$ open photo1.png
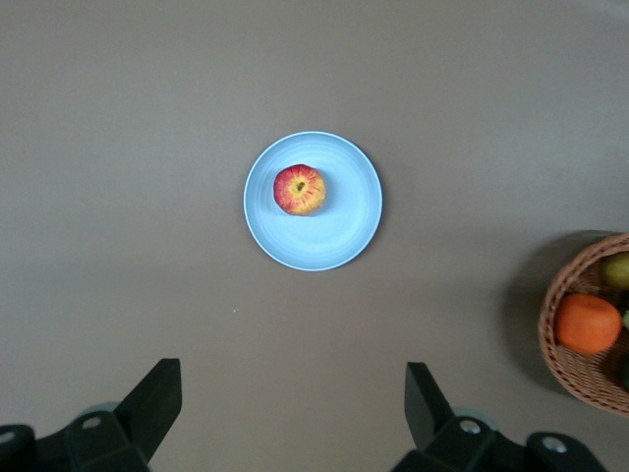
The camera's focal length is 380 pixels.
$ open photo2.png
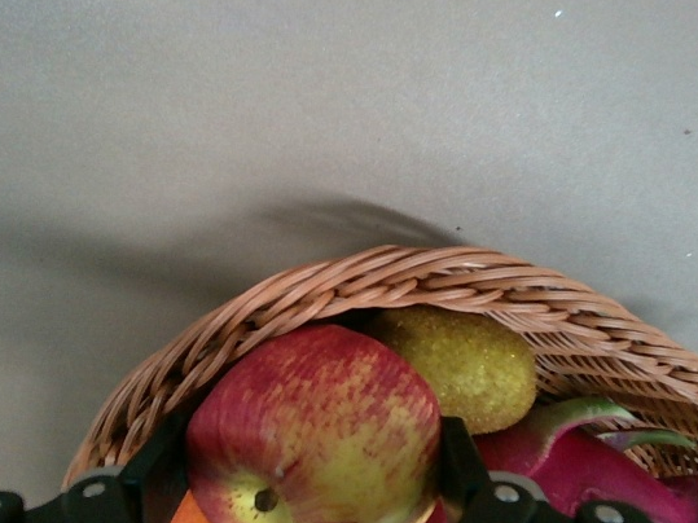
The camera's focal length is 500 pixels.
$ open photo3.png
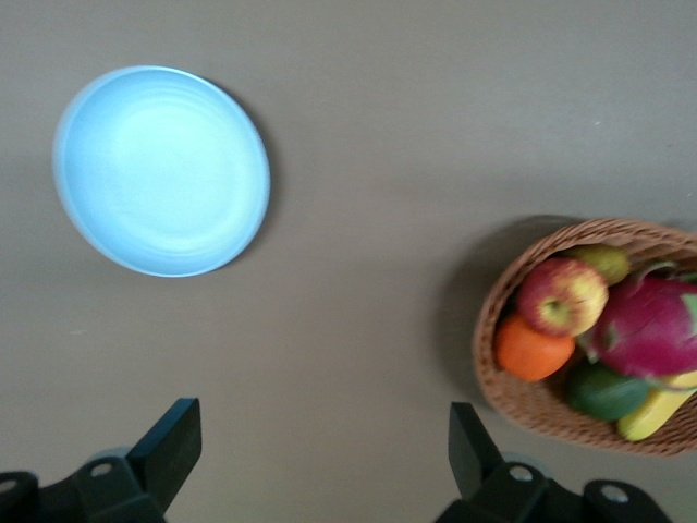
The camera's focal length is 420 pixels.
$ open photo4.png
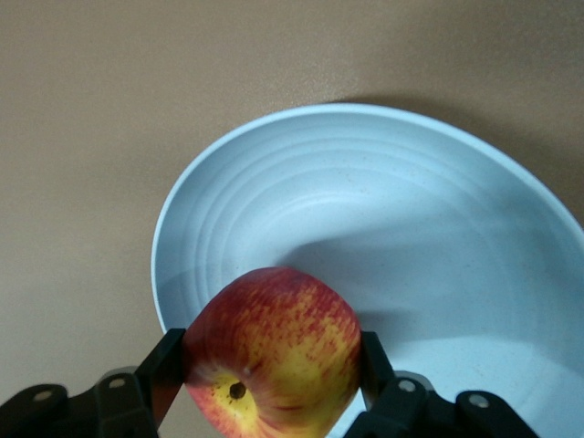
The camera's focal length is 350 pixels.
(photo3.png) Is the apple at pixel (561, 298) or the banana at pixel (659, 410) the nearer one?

apple

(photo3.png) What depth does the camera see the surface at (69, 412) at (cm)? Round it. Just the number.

49

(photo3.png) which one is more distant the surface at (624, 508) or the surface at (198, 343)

surface at (198, 343)

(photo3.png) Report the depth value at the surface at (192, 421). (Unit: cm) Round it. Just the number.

14

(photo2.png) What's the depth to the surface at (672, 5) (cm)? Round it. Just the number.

20

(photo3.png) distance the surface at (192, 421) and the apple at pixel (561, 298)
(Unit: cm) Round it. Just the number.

32

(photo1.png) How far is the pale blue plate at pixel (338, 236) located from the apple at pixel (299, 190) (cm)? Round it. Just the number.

10

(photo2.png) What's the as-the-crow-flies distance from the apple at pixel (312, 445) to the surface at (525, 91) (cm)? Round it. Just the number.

17

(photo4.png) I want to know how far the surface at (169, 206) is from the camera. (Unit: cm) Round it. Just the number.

16

